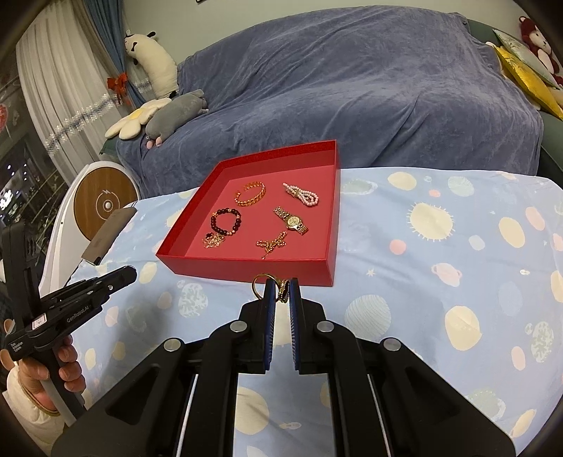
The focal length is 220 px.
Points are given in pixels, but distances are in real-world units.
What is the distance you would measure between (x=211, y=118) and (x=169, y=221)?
30.25 inches

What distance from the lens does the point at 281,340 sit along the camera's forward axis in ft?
0.64

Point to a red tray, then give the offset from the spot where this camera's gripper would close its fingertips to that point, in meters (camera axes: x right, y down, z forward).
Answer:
[246,268], offset (-0.039, 0.007, 0.098)

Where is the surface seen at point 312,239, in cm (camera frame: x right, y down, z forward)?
(4.0, 1.4, 27.2)

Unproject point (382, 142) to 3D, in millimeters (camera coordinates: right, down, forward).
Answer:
(342, -291, 641)

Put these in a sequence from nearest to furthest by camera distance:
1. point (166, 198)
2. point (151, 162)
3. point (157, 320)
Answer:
point (157, 320), point (166, 198), point (151, 162)

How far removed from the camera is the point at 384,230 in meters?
0.25

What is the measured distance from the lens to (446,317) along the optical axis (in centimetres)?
14.9

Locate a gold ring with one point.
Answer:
(262, 281)

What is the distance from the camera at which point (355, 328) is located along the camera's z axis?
182mm

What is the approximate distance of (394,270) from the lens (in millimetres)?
207

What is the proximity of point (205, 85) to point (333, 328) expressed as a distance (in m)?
1.62

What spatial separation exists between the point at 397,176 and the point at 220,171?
335mm

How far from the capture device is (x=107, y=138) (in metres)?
0.98

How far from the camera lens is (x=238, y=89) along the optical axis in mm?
1060

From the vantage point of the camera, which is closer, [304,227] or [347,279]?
[347,279]

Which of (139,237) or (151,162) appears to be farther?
(151,162)

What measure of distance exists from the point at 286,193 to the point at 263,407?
30.6cm

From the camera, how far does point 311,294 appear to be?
222 mm
